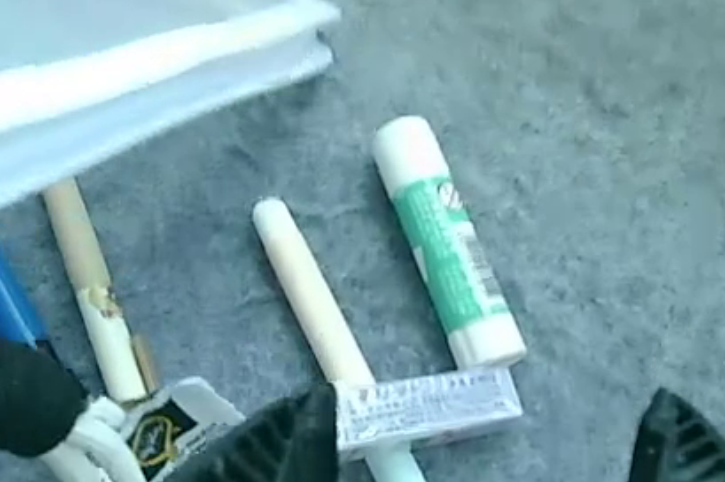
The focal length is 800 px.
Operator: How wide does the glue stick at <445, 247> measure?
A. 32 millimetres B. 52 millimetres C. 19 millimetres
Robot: C. 19 millimetres
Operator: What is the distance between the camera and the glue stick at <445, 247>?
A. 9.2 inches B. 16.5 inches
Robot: A. 9.2 inches
